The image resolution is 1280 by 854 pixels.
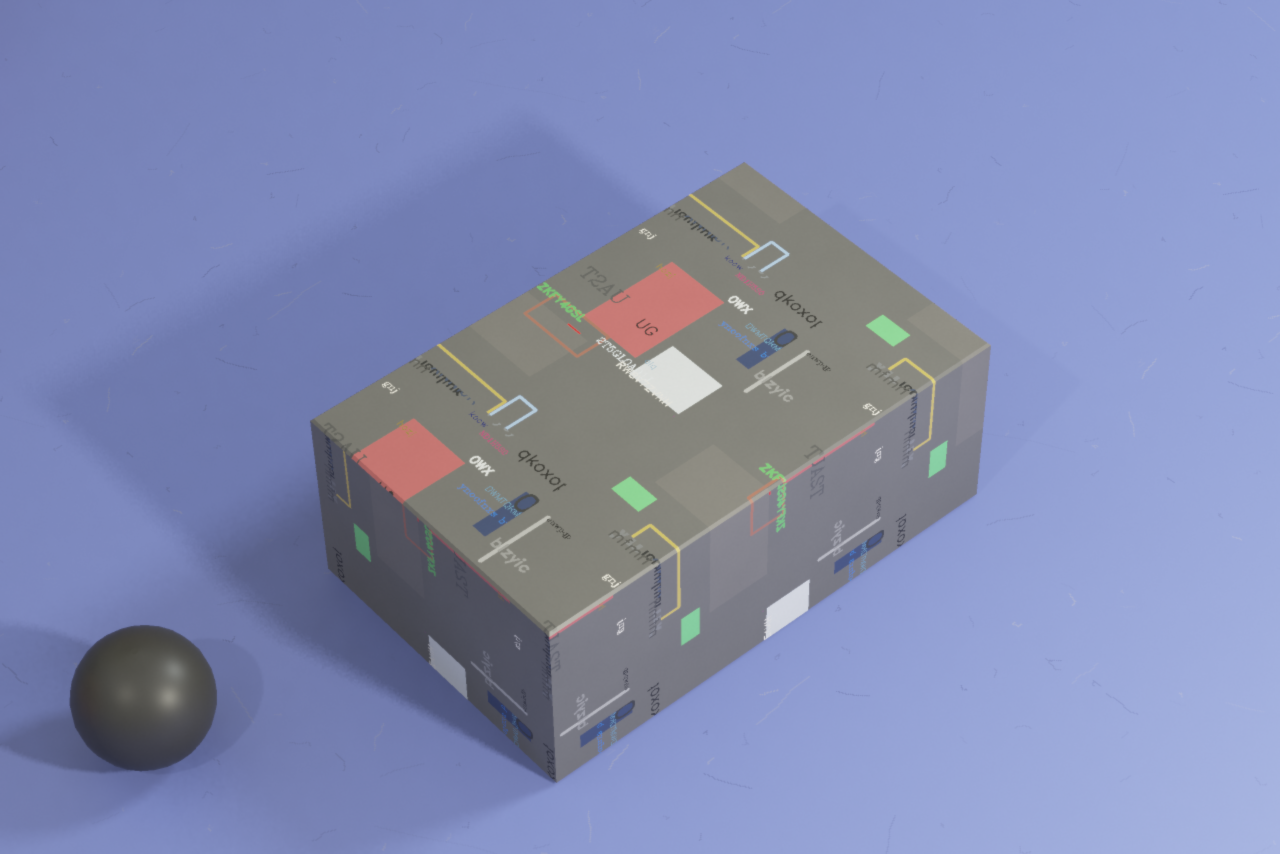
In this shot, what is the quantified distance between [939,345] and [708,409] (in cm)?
7.0

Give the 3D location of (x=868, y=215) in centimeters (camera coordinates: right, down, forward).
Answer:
(7.4, -6.8, 103.6)

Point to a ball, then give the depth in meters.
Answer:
[143, 698], 0.857 meters

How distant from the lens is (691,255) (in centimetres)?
93.1

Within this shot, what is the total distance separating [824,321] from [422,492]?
12.9 centimetres

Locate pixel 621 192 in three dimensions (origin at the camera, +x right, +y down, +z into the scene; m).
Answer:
(-0.006, -0.076, 1.045)

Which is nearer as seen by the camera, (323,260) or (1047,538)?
(1047,538)

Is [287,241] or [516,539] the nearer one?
[516,539]

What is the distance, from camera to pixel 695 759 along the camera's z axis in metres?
0.89

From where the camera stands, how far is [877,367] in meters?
0.90

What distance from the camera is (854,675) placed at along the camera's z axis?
905 mm

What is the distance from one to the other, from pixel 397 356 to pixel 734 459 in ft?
0.52

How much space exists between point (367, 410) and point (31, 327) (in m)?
0.17

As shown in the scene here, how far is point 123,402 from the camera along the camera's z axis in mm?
982

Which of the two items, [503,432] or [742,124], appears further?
[742,124]

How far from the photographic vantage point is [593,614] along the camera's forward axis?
0.84 metres

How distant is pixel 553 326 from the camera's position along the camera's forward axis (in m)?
0.91

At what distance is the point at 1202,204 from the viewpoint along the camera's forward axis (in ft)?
3.41
